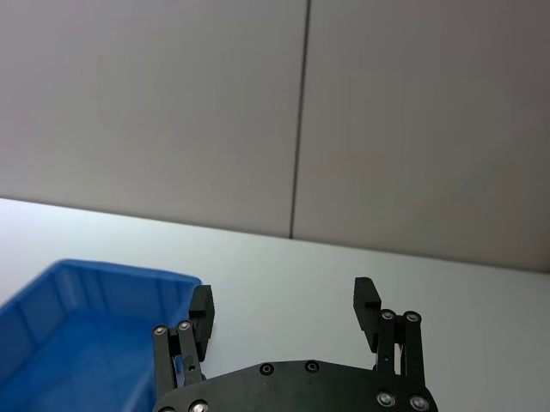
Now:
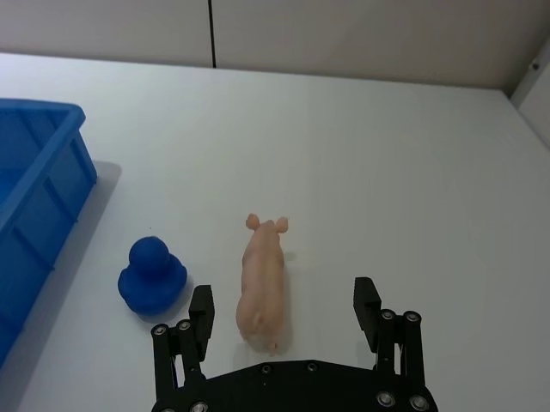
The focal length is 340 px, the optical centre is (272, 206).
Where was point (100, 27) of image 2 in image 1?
[208, 204]
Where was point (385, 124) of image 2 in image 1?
[442, 300]
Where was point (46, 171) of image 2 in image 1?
hidden
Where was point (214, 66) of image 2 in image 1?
[290, 236]
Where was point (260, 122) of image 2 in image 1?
[330, 291]
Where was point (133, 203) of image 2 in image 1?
[225, 361]
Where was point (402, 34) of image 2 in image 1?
[452, 222]
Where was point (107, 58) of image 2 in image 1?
[207, 225]
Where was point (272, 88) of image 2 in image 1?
[340, 259]
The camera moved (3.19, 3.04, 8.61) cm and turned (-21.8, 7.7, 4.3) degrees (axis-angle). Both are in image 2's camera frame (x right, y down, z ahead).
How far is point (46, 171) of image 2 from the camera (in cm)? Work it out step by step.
Same point in image 1: hidden, so can't triangulate
Depth ≈ 24.0 cm
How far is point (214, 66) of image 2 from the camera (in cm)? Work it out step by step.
Same point in image 1: (290, 236)
Lens distortion: small
Corrected for the turn = (290, 236) rotated by (21.8, -7.7, -4.3) degrees = (241, 104)
Shift in y = 104 - 66 = 38 px
Pixels from centre = 104 - 206 = -102 px
Depth = (focal length * move down - pixels from centre * move ahead) / shift = (340 * 3.04 - (-102) * 8.61) / 38 = (1033.6 - (-878.22)) / 38 = 1911.82 / 38 = 50.3 cm
